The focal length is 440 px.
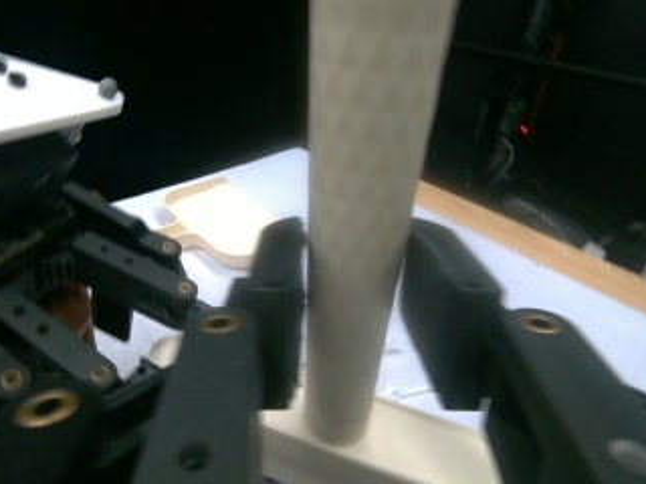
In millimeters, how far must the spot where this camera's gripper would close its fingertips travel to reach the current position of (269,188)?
469

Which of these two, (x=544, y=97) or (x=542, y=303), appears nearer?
(x=542, y=303)

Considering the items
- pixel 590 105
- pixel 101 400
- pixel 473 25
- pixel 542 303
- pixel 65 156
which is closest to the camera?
pixel 101 400

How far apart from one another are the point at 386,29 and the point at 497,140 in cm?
198.1

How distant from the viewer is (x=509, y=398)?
0.07 m

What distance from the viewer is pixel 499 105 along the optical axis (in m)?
1.81

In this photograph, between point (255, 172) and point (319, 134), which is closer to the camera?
point (319, 134)

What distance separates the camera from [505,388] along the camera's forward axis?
6.9 centimetres

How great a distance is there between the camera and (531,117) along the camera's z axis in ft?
6.06

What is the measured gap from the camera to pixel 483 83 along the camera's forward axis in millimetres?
1618

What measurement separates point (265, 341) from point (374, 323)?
1.19 inches

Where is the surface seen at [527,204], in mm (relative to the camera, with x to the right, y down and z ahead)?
(867, -158, 1863)

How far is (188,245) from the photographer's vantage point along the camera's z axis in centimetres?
45.1

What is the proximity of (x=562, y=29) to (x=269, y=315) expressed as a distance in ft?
6.41

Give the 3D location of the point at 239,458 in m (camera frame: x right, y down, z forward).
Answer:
(-0.009, 0.024, 0.048)

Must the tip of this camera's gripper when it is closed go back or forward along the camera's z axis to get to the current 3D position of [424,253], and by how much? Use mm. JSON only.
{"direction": "back", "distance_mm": 26}

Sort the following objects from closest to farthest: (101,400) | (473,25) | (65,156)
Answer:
(101,400) → (65,156) → (473,25)

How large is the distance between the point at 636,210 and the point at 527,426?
1838 millimetres

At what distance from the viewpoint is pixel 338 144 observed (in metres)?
0.08

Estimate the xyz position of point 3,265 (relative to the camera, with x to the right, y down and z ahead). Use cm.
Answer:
(-10.4, 0.8, 14.1)

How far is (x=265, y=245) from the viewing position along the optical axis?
0.09 meters

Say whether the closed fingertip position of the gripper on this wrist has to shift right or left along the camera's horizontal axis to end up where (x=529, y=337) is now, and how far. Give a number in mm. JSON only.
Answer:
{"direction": "right", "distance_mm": 24}

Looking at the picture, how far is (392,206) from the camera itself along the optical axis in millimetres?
82

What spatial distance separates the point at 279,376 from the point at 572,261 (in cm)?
51.7

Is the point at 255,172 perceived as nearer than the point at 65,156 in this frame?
No

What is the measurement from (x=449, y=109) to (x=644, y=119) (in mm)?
642

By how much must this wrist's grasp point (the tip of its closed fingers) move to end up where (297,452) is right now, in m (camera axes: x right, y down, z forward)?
(-0.015, 0.059, 0.024)
